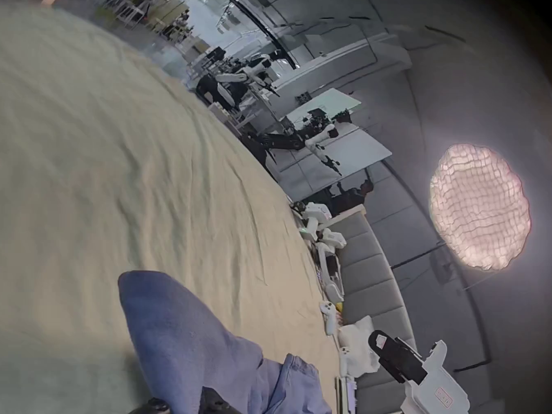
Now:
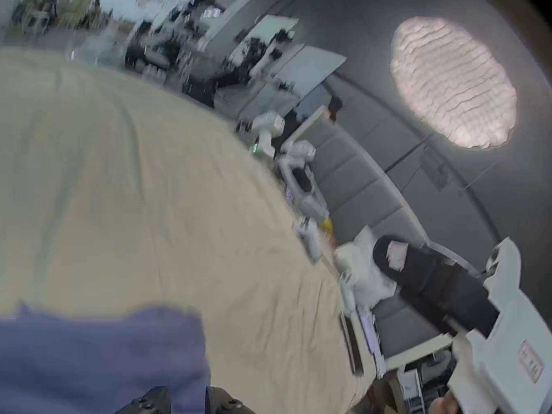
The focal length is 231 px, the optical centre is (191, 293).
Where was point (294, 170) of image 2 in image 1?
[328, 256]
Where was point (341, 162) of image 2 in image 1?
[363, 257]
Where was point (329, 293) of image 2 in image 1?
[332, 360]
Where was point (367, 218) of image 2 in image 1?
[370, 309]
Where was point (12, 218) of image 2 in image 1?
[220, 280]
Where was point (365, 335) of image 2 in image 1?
[347, 397]
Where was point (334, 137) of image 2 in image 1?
[364, 234]
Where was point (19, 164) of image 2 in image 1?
[213, 231]
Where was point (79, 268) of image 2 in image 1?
[250, 325]
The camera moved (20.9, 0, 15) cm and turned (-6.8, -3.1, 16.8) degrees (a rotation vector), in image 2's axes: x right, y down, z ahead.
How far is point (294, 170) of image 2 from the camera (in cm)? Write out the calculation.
Match in image 1: (328, 256)
Lens distortion: too large to triangulate
Depth by eye ≈ 75.1 cm
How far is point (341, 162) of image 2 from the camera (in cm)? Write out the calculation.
Match in image 1: (363, 257)
Lens distortion: too large to triangulate
Depth by eye ≈ 78.2 cm
